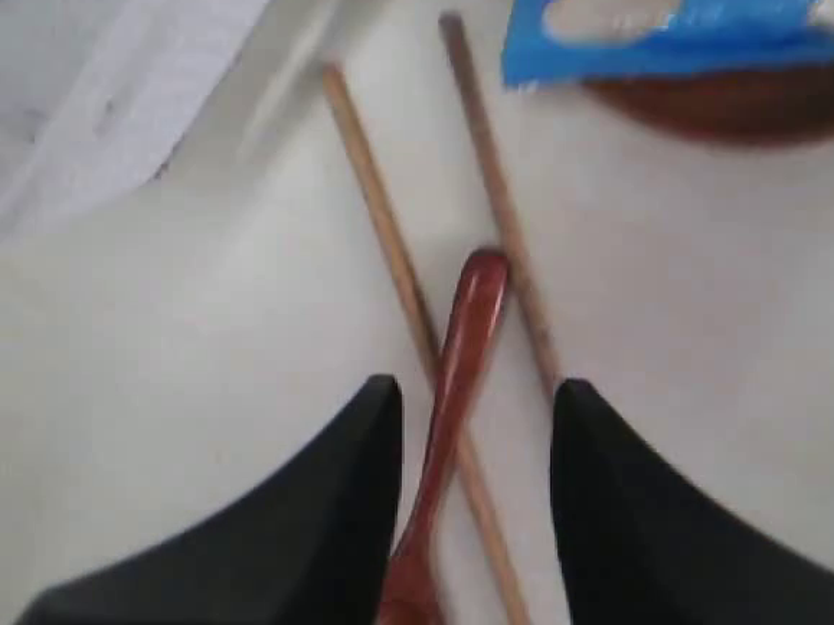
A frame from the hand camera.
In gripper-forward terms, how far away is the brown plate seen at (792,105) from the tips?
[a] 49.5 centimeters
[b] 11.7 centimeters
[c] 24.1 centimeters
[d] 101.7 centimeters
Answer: [b] 11.7 centimeters
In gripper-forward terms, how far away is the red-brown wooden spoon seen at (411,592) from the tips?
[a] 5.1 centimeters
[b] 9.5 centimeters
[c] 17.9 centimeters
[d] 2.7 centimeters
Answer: [b] 9.5 centimeters
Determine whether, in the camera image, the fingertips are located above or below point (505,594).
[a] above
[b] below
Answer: [a] above
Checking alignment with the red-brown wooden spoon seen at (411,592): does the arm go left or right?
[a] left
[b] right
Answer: [a] left
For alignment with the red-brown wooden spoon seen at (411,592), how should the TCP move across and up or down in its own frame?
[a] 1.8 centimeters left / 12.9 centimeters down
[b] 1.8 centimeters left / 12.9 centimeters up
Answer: [a] 1.8 centimeters left / 12.9 centimeters down
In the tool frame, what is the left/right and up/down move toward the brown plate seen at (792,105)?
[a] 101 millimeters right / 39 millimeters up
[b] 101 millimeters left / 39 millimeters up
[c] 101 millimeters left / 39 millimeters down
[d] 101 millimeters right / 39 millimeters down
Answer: [a] 101 millimeters right / 39 millimeters up
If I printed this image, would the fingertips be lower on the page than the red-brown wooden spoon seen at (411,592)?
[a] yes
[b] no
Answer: [b] no
